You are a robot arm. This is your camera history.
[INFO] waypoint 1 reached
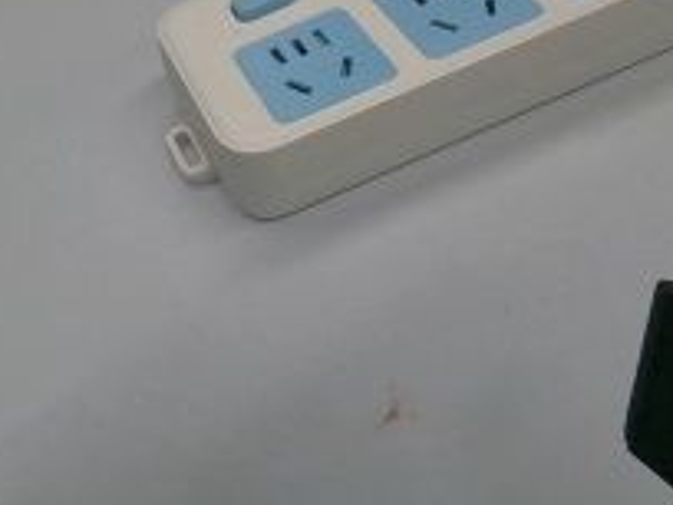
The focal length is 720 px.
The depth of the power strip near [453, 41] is 195 mm.
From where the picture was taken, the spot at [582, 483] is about 158 mm away.
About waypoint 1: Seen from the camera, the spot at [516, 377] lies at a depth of 173 mm.
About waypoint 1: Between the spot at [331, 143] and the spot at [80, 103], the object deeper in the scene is the spot at [80, 103].
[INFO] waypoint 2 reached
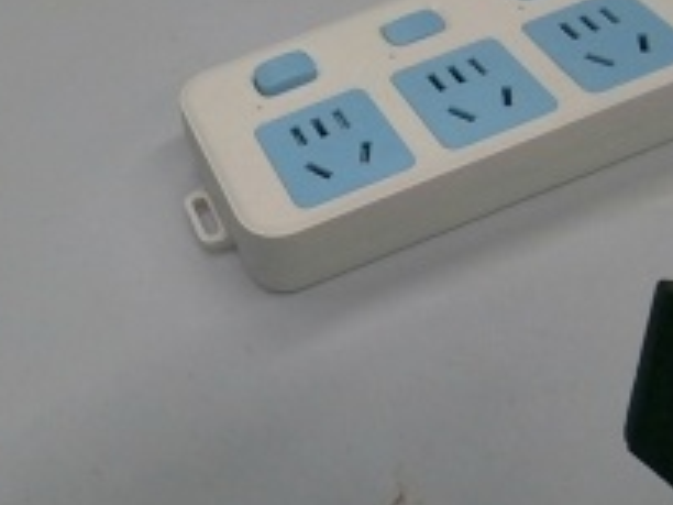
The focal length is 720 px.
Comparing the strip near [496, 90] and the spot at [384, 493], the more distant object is the strip near [496, 90].
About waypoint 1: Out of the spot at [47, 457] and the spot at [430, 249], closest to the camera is the spot at [47, 457].
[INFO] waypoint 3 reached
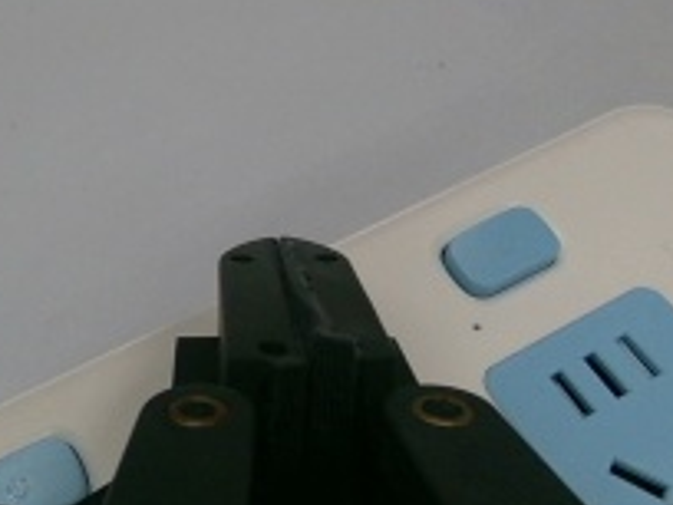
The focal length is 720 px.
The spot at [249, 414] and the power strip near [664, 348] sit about 74 mm from each other.
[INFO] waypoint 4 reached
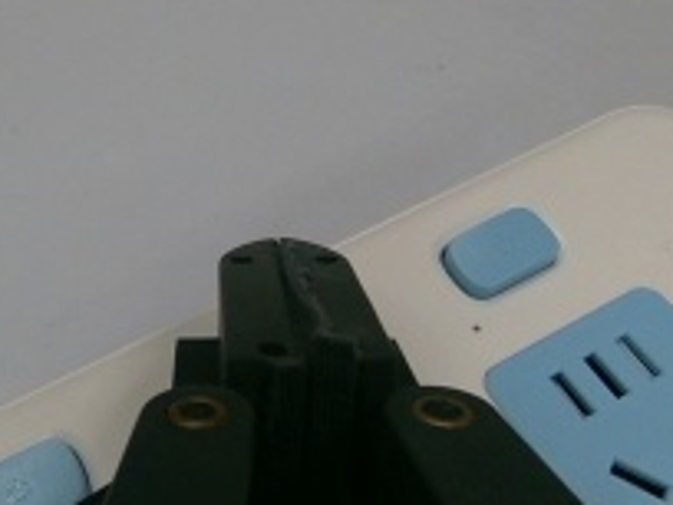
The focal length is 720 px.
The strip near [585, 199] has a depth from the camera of 131 mm.
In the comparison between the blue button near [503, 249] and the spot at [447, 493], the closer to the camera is the spot at [447, 493].
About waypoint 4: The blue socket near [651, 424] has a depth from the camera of 110 mm.
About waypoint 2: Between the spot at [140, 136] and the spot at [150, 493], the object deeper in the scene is the spot at [140, 136].
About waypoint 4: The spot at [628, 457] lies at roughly 107 mm from the camera.
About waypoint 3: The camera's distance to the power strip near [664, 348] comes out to 117 mm.
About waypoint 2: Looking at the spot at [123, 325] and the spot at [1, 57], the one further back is the spot at [1, 57].
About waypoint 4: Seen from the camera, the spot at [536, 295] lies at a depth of 120 mm.
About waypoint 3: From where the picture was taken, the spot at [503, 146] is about 176 mm away.
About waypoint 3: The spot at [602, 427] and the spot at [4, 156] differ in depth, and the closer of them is the spot at [602, 427].
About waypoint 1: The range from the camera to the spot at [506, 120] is 218 mm.
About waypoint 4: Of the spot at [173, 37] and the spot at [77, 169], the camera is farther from the spot at [173, 37].
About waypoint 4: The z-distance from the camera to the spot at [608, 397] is 112 mm.
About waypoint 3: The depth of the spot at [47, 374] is 137 mm.
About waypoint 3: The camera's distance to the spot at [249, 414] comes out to 70 mm.
